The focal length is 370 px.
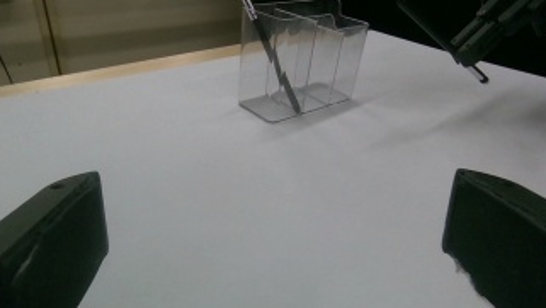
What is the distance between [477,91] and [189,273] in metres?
0.453

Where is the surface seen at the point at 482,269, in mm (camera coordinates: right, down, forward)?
(46, 26, 85)

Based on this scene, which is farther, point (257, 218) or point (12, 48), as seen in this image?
point (12, 48)

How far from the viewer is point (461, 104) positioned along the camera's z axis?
45.8 centimetres

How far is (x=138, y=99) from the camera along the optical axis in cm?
38.8

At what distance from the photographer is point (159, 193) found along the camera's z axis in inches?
10.28

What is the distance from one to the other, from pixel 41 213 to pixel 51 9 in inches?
58.81

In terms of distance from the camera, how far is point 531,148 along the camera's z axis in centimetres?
37.9

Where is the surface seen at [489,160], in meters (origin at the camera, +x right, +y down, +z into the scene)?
(0.193, 0.006, 0.350)

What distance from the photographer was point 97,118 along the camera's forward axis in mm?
344

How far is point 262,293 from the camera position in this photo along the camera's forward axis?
7.88 inches

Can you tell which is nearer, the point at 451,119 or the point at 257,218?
the point at 257,218

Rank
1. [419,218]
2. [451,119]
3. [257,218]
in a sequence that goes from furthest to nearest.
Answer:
[451,119] > [419,218] > [257,218]

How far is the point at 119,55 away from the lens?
1.494 metres

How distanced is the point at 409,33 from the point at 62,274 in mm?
1273

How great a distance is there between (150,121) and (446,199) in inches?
10.46

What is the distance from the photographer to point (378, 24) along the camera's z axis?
1272 mm
